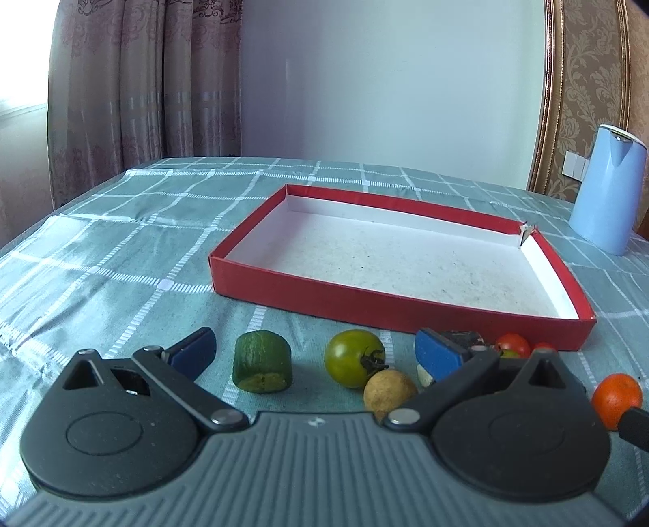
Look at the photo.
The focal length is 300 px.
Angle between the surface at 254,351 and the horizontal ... 10°
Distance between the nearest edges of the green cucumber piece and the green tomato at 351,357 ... 1.9 cm
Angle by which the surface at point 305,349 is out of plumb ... 90°
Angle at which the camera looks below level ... 32°
